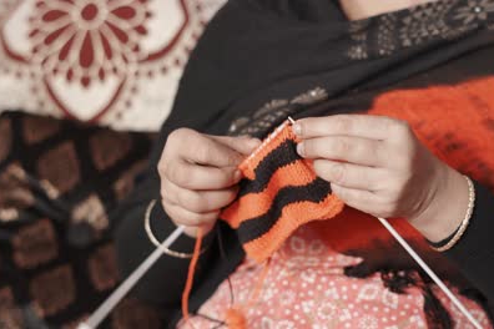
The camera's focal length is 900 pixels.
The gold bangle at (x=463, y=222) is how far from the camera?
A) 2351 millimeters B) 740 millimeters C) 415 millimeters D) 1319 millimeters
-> B
